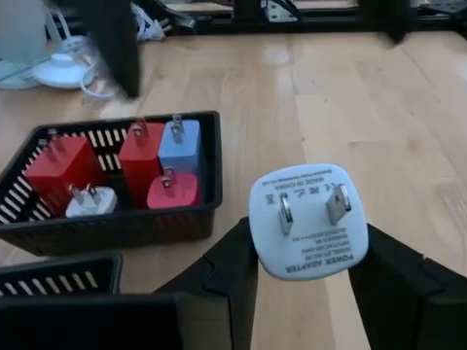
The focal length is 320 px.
Measuring horizontal pixel position from the image's left edge, is the white adapter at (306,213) nearer to that edge than the light blue block at (179,155)?
(A) yes
(B) no
B
From the camera's view, which side of the light blue block at (179,155) should I push, right or left, to slide it toward the white adapter?
(A) left
(B) right
A
